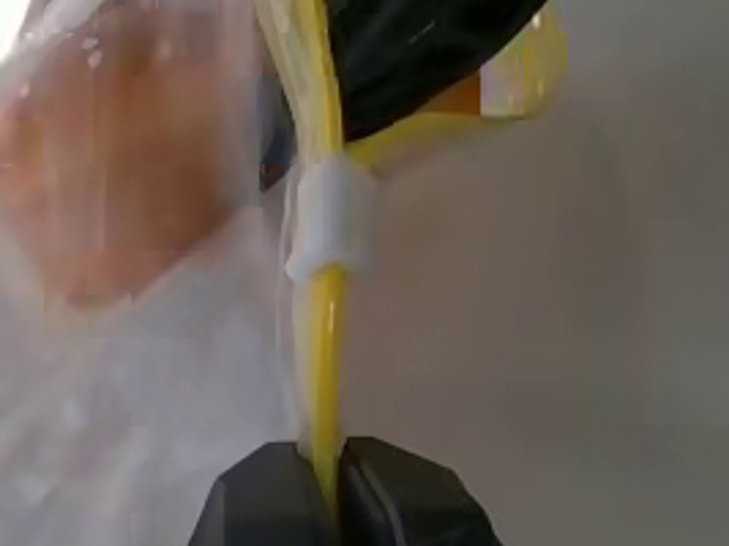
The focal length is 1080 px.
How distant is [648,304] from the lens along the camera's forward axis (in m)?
0.17

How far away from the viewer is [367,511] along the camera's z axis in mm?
81

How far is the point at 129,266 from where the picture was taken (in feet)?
0.57

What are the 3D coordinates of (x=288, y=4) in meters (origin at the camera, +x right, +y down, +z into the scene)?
(-0.009, -0.029, 0.122)

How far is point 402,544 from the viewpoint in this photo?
7.5 centimetres

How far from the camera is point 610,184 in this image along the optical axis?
189mm

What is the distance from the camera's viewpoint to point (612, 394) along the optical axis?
161 mm

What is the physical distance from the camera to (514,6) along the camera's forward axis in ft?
0.50

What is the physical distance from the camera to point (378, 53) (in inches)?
5.89

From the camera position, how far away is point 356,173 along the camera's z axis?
10.8cm

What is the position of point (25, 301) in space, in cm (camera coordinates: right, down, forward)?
(-7.1, 0.6, 22.0)
